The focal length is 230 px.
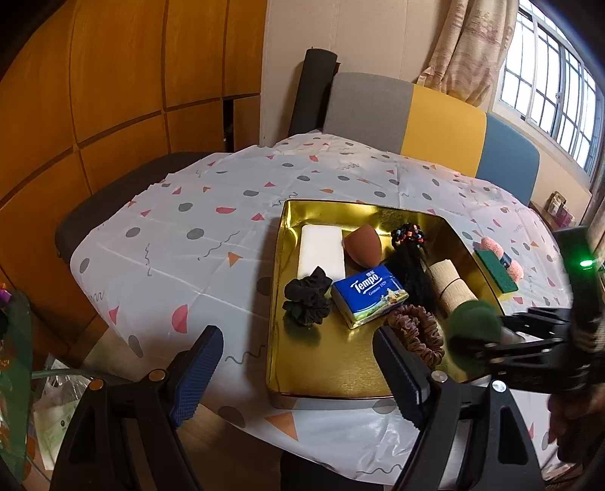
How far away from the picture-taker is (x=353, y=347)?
0.735 ft

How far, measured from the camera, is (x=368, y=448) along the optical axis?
15.3 cm

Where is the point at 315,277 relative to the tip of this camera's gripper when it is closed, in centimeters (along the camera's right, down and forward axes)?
(1.9, -2.1, 11.1)

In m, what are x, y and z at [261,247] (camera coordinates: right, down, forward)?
(-0.052, -0.023, 0.329)

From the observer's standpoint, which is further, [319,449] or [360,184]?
[360,184]

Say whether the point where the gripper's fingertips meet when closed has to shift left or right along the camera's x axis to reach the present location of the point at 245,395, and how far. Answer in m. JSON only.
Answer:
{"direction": "left", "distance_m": 0.047}

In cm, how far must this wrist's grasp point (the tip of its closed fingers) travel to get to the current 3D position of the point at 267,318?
12.1

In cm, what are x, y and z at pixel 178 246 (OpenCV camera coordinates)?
(-18.0, -2.6, 32.0)

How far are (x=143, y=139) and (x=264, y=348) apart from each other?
2.742 feet

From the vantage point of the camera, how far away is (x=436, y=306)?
0.254 meters

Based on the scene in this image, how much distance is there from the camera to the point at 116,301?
243 mm

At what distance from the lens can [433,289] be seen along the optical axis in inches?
10.09

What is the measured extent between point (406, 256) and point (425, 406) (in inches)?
9.52

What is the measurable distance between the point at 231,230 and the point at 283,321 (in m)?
0.184

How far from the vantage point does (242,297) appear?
26.2 centimetres

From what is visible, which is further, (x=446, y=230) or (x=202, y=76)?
(x=202, y=76)

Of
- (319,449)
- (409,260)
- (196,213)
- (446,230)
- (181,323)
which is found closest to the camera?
(319,449)

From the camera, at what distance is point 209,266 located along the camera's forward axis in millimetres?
296

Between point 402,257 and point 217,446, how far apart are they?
719 mm

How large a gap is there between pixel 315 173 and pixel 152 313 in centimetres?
46.5

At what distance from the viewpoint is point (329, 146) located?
2.425 feet

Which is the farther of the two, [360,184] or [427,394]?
[360,184]

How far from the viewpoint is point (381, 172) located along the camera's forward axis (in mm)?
585

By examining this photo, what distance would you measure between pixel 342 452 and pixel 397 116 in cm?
112.0

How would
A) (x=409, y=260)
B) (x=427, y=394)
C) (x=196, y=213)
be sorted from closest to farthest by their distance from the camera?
(x=427, y=394)
(x=409, y=260)
(x=196, y=213)

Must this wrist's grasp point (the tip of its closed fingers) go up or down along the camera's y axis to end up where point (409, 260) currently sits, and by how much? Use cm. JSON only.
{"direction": "up", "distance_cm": 4.0}

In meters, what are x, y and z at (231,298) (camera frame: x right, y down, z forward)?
(-0.076, 0.041, 0.260)
